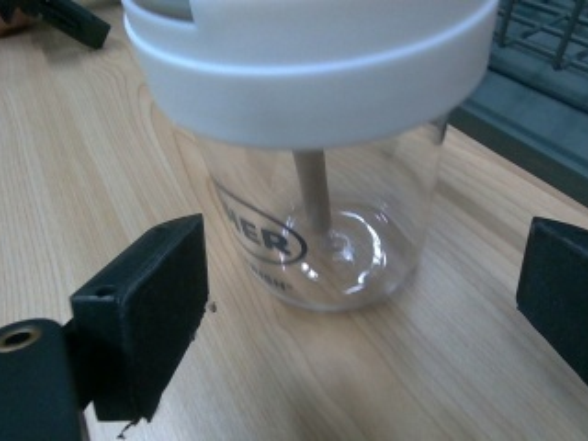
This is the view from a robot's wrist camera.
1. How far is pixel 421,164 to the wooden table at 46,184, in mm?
201 mm
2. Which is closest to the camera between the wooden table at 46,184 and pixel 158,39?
Pixel 158,39 is in front.
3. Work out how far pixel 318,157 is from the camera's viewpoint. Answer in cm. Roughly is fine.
8 cm or so.
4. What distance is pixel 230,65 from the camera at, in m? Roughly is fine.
0.07 m or so.
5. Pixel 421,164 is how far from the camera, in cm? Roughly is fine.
Around 10 cm.
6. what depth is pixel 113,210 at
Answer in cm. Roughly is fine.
It's about 20 cm away.
